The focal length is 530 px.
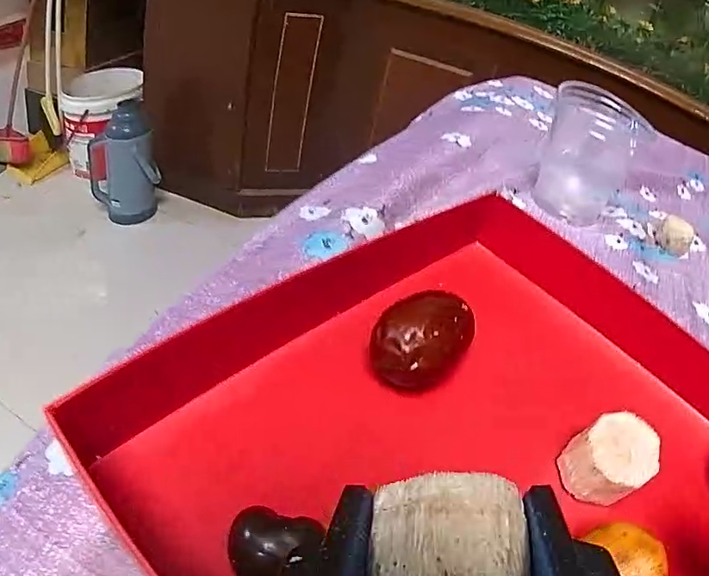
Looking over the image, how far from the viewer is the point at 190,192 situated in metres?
1.63

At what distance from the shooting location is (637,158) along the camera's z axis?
19.17 inches

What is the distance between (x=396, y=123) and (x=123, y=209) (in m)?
0.84

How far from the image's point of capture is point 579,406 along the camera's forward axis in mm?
210

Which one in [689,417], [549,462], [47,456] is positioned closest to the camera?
[47,456]

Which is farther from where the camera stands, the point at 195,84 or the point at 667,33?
the point at 195,84

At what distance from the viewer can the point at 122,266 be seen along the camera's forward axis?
1.39 meters

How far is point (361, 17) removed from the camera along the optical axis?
4.179ft

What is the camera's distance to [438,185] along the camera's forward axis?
345 millimetres

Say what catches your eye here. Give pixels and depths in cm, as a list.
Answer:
- dark red date [423,340]: 18.9 cm
- dark round fruit [270,545]: 12.4 cm
- red tray [279,334]: 20.1 cm

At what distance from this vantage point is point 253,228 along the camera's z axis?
157.8 cm

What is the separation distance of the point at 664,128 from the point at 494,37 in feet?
1.54

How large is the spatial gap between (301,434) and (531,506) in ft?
0.32

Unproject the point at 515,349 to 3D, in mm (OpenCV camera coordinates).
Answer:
(73, 27, 230)

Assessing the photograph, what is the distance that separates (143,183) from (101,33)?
715 mm

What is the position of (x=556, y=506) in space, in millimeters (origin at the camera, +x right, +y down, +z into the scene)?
(41, 45, 98)

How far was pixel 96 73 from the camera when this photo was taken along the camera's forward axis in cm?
163.0
